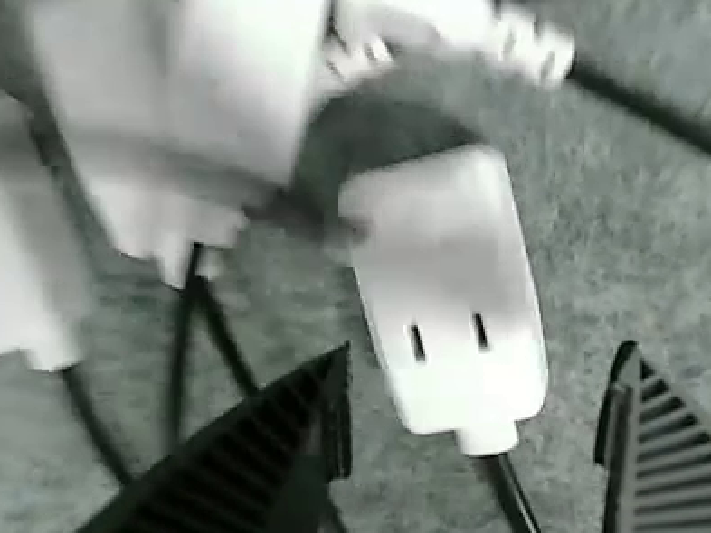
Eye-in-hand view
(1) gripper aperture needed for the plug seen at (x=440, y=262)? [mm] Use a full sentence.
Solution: The breadth of the plug seen at (x=440, y=262) is about 30 mm.
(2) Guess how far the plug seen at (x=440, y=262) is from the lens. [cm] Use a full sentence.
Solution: The plug seen at (x=440, y=262) lies at roughly 13.9 cm from the camera.
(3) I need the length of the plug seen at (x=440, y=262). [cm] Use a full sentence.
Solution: Taking its longest dimension, the plug seen at (x=440, y=262) measures about 5.5 cm.
